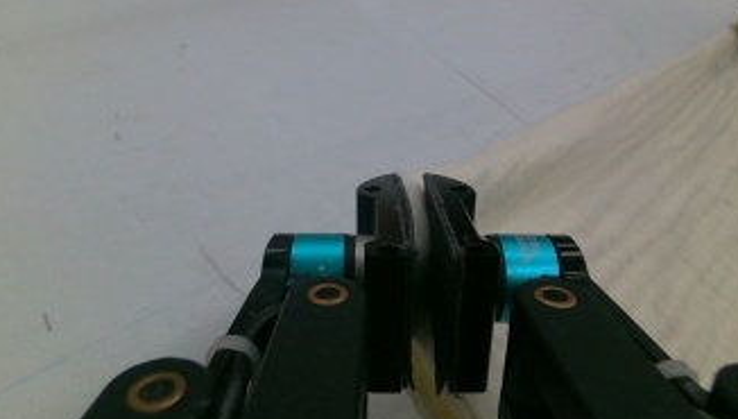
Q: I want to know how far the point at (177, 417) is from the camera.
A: ~5.1 cm
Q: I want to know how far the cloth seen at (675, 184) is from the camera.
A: ~19.7 cm
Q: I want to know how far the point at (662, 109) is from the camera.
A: ~23.0 cm
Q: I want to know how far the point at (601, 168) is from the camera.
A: ~19.5 cm
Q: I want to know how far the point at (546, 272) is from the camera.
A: ~7.9 cm
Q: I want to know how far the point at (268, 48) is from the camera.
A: ~22.1 cm
